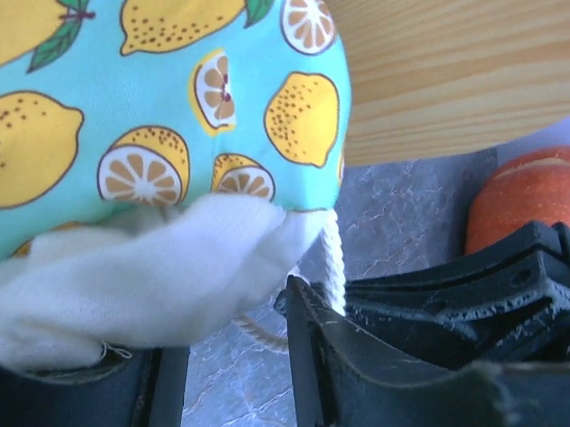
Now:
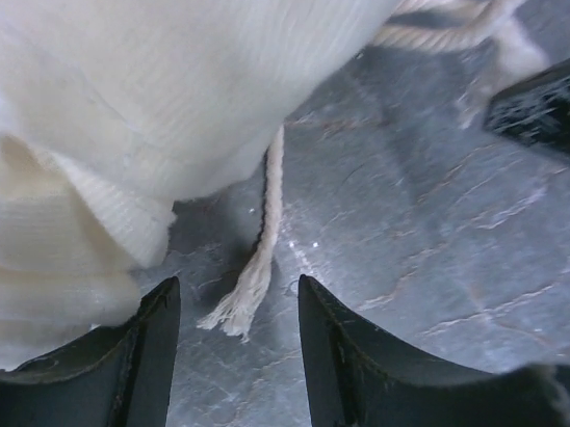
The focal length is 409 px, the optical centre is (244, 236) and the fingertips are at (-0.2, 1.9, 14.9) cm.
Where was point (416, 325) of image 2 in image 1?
out of view
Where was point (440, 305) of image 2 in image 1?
[225, 410]
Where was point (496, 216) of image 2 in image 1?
[264, 342]
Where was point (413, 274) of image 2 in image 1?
[210, 389]
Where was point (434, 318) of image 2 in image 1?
[221, 420]
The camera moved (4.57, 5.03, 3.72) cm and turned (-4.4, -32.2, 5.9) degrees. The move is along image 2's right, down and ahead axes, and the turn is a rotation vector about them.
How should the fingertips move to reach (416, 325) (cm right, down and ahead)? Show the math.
In image 1: out of view, so can't triangulate
Depth ≈ 18.4 cm
Right of the camera = (x - centre x) · depth / focal length = (416 - 244) · 18.4 / 409 = 7.7 cm
Down from the camera = (y - centre y) · depth / focal length = (325 - 236) · 18.4 / 409 = 4.0 cm
From the fingertips = (right, down, depth) - fingertips = (7.7, 4.0, 18.4) - (-0.2, 1.9, 14.9) = (7.9, 2.1, 3.5) cm
Would closing now pinch that exact spot? no
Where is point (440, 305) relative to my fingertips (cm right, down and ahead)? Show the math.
In image 1: (225, 410)
Lens distortion: small
Corrected for the turn = (225, 410) rotated by (4.4, 32.2, -5.9) degrees = (492, 386)
Parallax in y = 386 - 305 = 81 px
Pixels from centre = 386 - 236 = 150 px
Depth = (focal length · move down - pixels from centre · move ahead) / parallax = (409 · 5.03 - 150 · 3.72) / 81 = (2057.27 - 558) / 81 = 1499.27 / 81 = 18.5 cm
Right of the camera = (x - centre x) · depth / focal length = (440 - 244) · 18.5 / 409 = 8.9 cm
Down from the camera = (y - centre y) · depth / focal length = (305 - 236) · 18.5 / 409 = 3.1 cm
From the fingertips = (right, down, depth) - fingertips = (8.9, 3.1, 18.5) - (-0.2, 1.9, 14.9) = (9.1, 1.2, 3.6) cm
Would closing now pinch that exact spot? no
